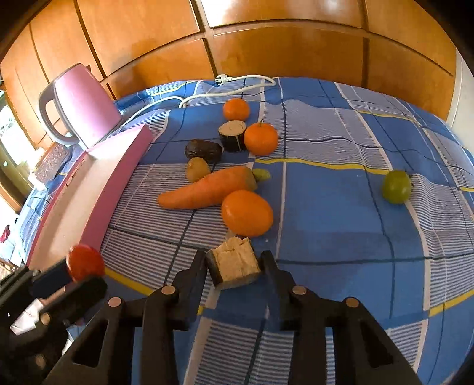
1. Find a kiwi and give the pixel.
(x=198, y=169)
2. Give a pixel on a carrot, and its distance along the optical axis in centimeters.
(x=207, y=188), 15.0 cm
